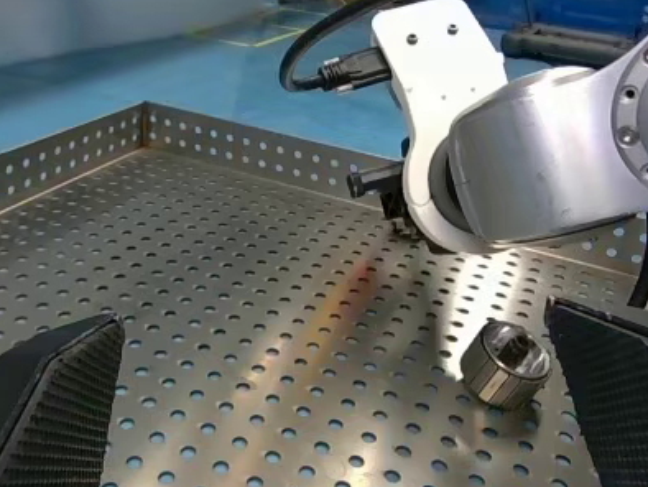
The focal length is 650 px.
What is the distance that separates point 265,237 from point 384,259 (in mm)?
75

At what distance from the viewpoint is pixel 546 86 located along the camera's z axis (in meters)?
0.21

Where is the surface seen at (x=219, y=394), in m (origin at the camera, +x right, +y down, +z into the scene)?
(-0.045, 0.064, 0.274)

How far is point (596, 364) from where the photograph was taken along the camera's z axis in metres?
0.10

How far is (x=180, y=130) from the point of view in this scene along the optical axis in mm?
511

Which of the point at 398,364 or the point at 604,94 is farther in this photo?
the point at 398,364

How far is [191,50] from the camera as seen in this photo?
0.88 m

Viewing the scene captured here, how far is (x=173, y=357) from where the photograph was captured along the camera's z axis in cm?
29.1

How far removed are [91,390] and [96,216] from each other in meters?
0.34

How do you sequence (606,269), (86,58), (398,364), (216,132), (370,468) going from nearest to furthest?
(370,468), (398,364), (606,269), (216,132), (86,58)

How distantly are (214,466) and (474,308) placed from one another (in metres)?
0.18

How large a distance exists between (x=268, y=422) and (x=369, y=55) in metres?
0.17

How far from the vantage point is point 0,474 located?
0.06 meters

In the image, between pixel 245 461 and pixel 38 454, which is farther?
pixel 245 461

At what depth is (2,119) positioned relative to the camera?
560 millimetres

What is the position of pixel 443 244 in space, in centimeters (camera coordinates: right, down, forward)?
(5.0, 0.0, 28.0)

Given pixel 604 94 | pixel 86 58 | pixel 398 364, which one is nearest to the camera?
pixel 604 94

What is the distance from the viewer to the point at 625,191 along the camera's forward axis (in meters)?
0.21

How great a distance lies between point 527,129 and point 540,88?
0.045 feet

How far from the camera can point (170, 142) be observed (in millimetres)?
517

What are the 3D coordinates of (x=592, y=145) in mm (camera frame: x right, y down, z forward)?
(84, -31, 210)

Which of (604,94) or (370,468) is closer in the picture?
(604,94)
